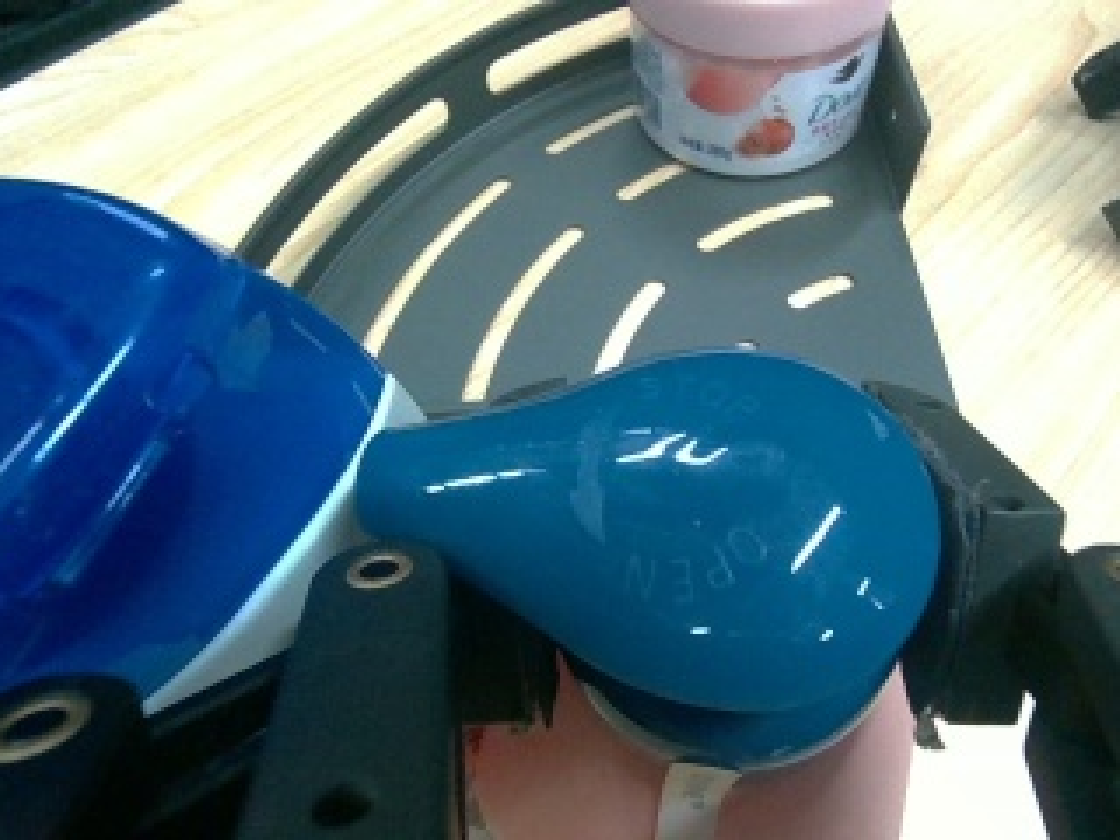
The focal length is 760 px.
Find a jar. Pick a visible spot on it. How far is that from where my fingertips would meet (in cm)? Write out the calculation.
Where the fingertips would meet: pixel (709, 471), depth ≈ 11.4 cm
Jar: pixel (754, 68), depth ≈ 25.0 cm
Ahead = object depth − fingertip depth = 25.0 − 11.4 = 13.6 cm
Right of the fingertips ≈ 2.7 cm
Down from the fingertips ≈ -12.4 cm
Total distance = √(ahead² + right² + down²) = √(13.6² + 2.7² + (-12.4)²) = 18.6 cm
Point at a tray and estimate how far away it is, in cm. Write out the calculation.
Position in the image: (537, 257)
Edge pixels: (266, 211), (903, 198)
Size in the image = √((903 − 266)² + (211 − 198)²) = 637 px
Physical size ≈ 21.9 cm
Distance = focal length × physical size / size in the image = 760 × 21.9 / 637 = 26.1 cm
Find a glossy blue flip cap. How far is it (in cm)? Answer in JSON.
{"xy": [687, 509], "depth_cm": 7.4}
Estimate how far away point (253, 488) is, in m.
0.06
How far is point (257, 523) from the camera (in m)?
0.06
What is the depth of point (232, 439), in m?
0.06
